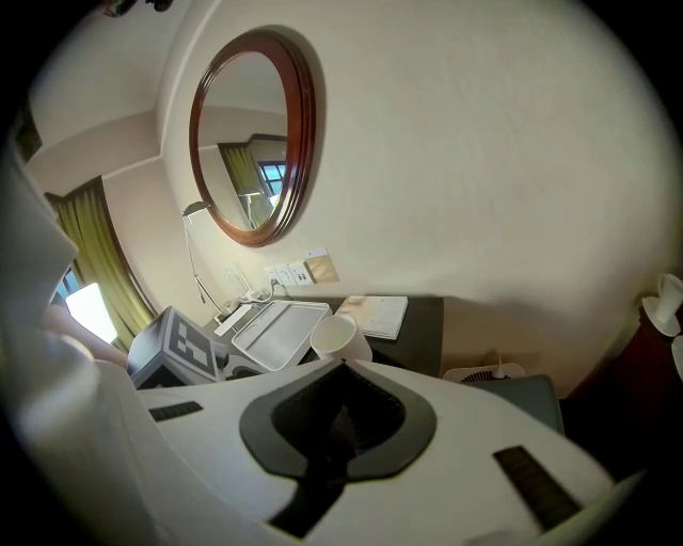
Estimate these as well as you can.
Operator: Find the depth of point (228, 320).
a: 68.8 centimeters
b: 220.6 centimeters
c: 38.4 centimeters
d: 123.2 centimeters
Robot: a
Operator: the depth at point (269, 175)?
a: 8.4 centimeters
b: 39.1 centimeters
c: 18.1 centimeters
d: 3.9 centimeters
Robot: b
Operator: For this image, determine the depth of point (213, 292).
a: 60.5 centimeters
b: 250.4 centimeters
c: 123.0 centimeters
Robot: c
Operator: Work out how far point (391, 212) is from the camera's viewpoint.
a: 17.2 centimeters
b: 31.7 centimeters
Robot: b
